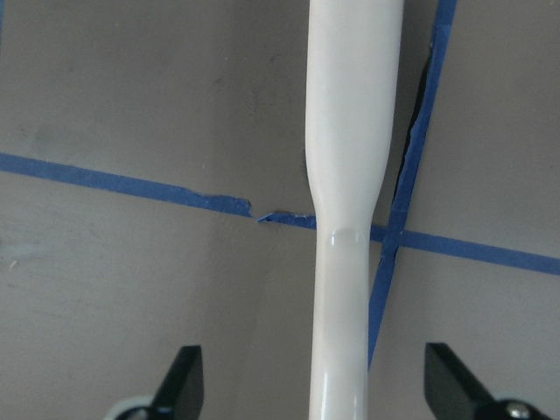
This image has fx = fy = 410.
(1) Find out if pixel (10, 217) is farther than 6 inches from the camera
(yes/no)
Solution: Yes.
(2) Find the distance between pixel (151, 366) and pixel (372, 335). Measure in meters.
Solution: Roughly 0.134 meters.
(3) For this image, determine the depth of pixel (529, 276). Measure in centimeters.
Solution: Roughly 23.7 centimeters.
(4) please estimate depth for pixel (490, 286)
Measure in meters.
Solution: Roughly 0.238 meters.
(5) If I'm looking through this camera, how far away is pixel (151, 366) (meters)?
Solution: Roughly 0.245 meters.
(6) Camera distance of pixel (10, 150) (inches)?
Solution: Roughly 8.9 inches.
